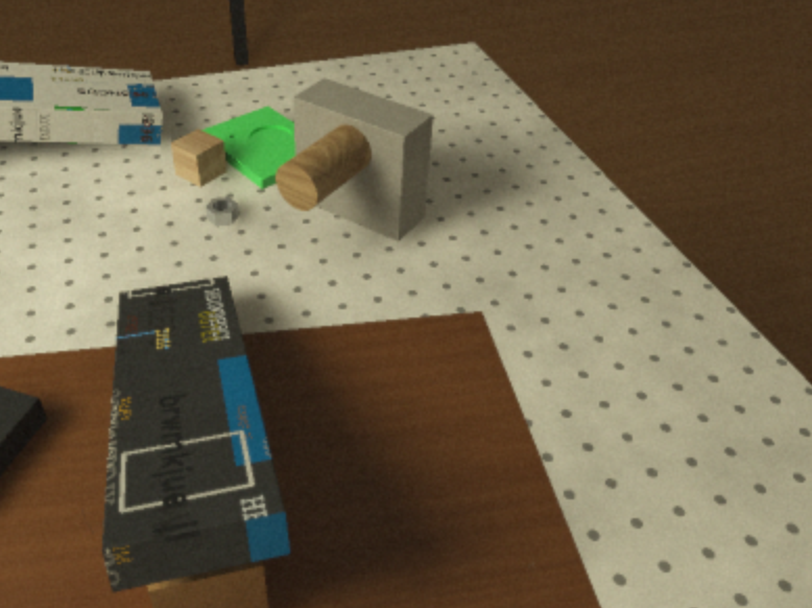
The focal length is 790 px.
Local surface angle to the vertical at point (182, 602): 0°
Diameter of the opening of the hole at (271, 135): 3.3cm
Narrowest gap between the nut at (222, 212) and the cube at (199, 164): 3.2cm
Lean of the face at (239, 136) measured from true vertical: 89°
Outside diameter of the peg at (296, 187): 3.1cm
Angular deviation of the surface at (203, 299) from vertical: 74°
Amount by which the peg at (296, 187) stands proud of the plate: 5.7cm
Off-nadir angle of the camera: 48°
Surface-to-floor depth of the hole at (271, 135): 0.3cm
